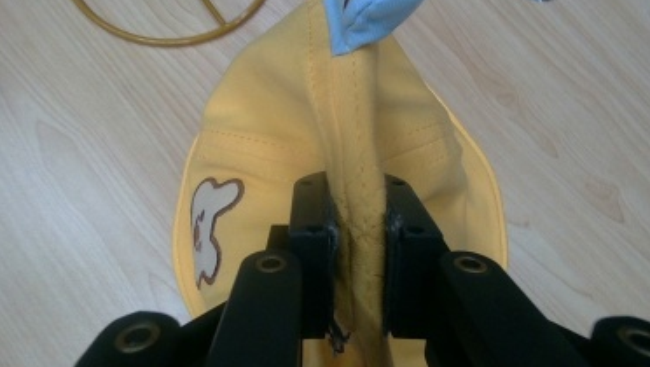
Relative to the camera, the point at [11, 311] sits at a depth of 22 centimetres.
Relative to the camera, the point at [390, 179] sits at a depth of 11 centimetres.
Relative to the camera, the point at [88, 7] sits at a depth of 27 centimetres.
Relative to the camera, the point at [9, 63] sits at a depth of 25 centimetres.
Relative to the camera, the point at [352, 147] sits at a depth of 9 centimetres.
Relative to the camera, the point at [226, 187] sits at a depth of 14 centimetres.
